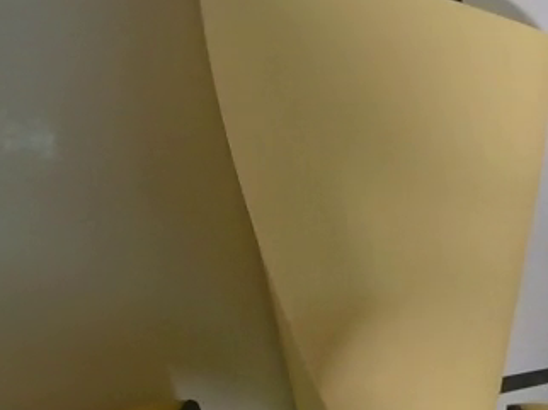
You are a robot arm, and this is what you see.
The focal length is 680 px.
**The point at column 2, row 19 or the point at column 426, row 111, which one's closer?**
The closer one is the point at column 2, row 19.

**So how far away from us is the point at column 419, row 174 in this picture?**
Its depth is about 116 millimetres.

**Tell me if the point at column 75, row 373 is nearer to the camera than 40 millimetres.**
nope

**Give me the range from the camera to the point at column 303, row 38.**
Close to 99 millimetres.

